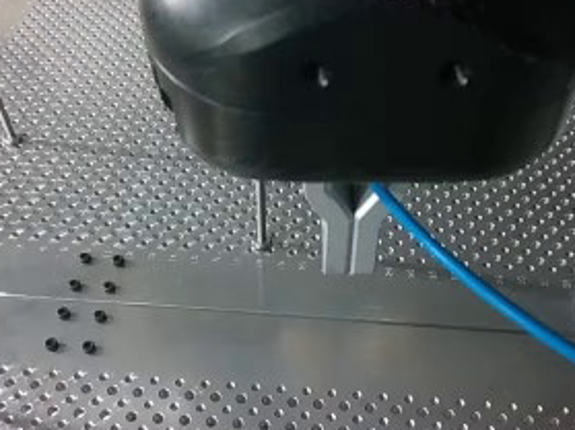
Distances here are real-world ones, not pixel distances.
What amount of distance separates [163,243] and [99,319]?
0.311 ft

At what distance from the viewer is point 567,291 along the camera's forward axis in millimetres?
559

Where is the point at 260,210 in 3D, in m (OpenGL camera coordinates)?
(-0.024, 0.004, -0.557)

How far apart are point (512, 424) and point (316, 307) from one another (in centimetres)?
18.0

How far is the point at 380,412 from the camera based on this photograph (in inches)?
18.84

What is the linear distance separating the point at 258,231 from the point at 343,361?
0.14 meters

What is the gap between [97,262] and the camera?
57.4 cm

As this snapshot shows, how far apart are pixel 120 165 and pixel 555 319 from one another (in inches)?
17.65

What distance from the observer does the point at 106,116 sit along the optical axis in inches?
28.21

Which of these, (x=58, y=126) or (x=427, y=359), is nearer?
(x=427, y=359)

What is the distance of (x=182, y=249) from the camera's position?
0.59 meters

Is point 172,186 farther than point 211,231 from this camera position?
Yes

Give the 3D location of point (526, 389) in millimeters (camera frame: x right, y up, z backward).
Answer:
(189, -139, -493)

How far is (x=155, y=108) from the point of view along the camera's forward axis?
0.73 metres

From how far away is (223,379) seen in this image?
0.50 m

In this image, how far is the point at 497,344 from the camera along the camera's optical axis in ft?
1.71

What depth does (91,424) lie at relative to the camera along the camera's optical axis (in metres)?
0.47

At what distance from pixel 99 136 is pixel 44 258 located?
171 mm

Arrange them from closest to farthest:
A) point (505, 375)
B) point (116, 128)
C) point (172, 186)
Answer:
point (505, 375)
point (172, 186)
point (116, 128)

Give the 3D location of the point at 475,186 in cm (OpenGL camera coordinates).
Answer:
(19.6, 3.0, -65.1)

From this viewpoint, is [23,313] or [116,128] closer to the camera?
[23,313]

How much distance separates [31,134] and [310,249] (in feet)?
1.12

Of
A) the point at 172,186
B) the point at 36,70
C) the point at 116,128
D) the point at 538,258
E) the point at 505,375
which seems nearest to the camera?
the point at 505,375
